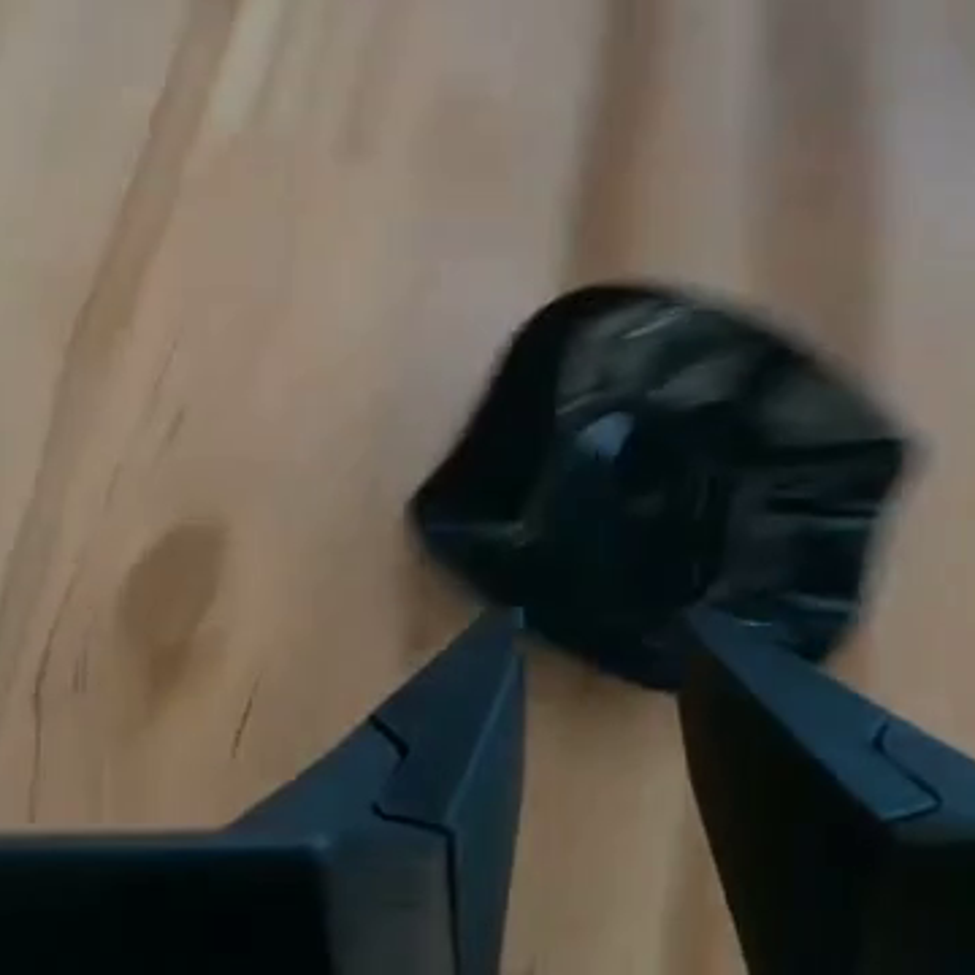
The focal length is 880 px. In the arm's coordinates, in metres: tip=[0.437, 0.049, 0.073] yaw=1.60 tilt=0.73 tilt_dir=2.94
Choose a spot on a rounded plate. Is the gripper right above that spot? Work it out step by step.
Rounded plate: at (689, 464)
Going straight down, the gripper lands at: (505, 705)
Gap right in the image ≈ 0.032 m
Gap up in the image ≈ 0.045 m
Image right, in the arm's axes = (cos(yaw), sin(yaw)) = (cos(1.60), sin(1.60)) = (-0.029, 1.000)
Image up, in the arm's axes = (-sin(yaw), cos(yaw)) = (-1.000, -0.029)
Move = gap right × image right + gap up × image up = 0.032 × (-0.029, 1.000) + 0.045 × (-1.000, -0.029) = (-0.046, 0.031) m
New position = tip + move = (0.437, 0.049) + (-0.046, 0.031) = (0.391, 0.080) m
Distance to move = √((-0.046)² + 0.031²) = 0.055 m
Lined up (within 0.02 m)? 0.055 ≥ 0.02, so no
